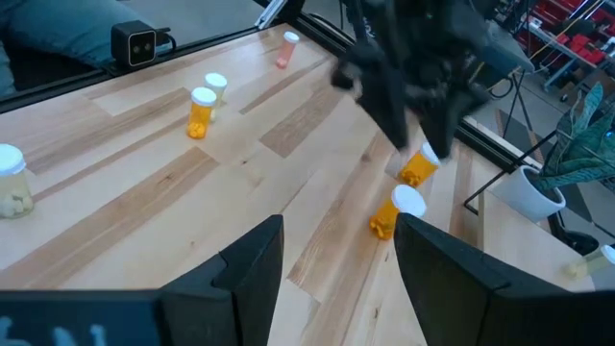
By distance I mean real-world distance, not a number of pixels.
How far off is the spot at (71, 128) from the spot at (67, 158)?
From the spot at (67, 158) to the spot at (71, 128) it is 1.6 in.

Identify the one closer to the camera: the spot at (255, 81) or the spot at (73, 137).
Checking the spot at (255, 81) against the spot at (73, 137), the one with less depth is the spot at (73, 137).

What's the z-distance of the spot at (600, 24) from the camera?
The spot at (600, 24) has a depth from the camera of 153.1 in.

